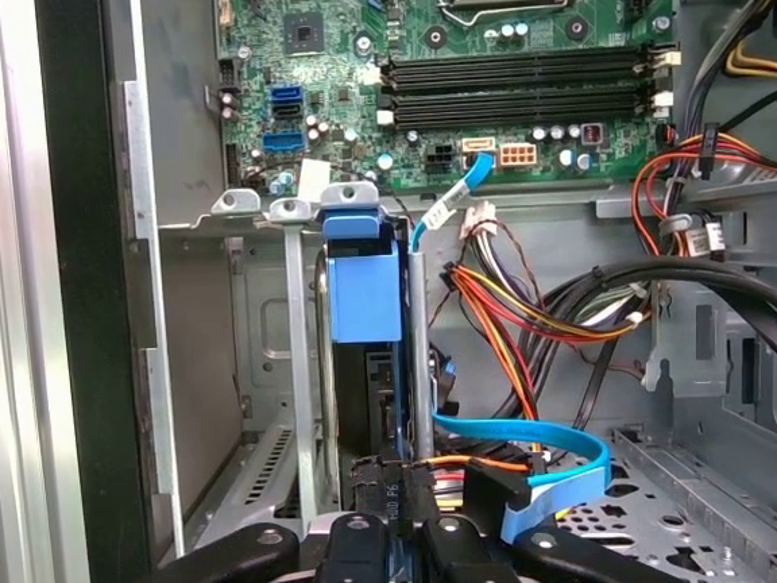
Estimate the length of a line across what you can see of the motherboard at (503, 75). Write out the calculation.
Actual size ≈ 24.1 cm
Endpoints: (221, 75), (669, 75)
Apparent size = 669 − 221 = 448 px
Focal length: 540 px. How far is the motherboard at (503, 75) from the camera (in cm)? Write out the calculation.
Depth = focal length × actual size ÷ apparent size = 540 × 24.1 ÷ 448 = 29.0 cm
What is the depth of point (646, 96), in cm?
27.8
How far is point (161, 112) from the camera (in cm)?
22.5
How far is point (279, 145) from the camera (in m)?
0.301
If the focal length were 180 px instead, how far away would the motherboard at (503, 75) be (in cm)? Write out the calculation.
Depth = focal length × actual size ÷ apparent size = 180 × 24.1 ÷ 448 = 9.7 cm
